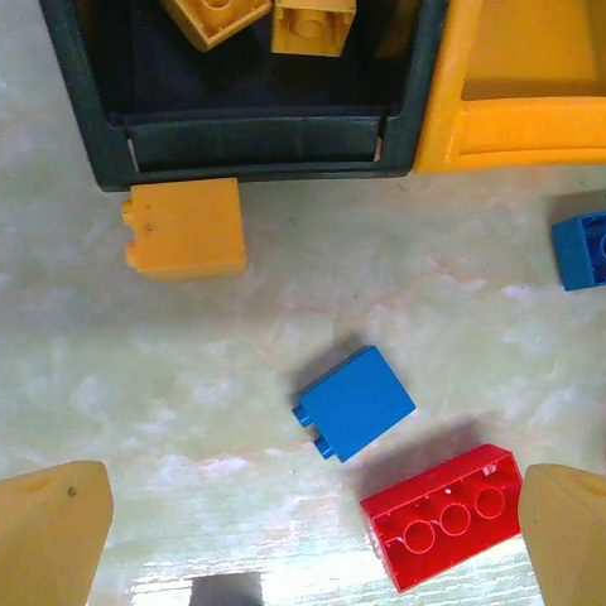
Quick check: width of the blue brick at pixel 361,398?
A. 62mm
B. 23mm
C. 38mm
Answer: C
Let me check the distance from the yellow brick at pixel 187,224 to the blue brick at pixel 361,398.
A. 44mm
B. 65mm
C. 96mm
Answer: C
